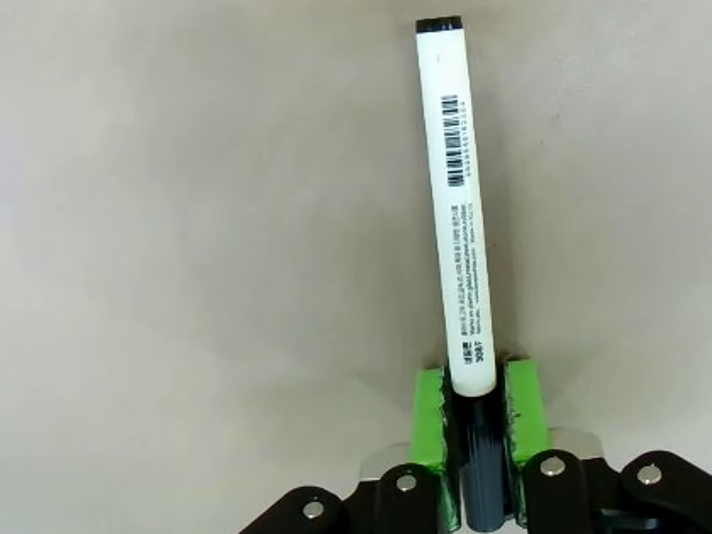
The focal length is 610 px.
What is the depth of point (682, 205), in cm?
14.0
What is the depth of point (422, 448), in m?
0.113
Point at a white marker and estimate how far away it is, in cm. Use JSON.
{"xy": [441, 41], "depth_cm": 12.2}
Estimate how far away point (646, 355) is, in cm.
15.3
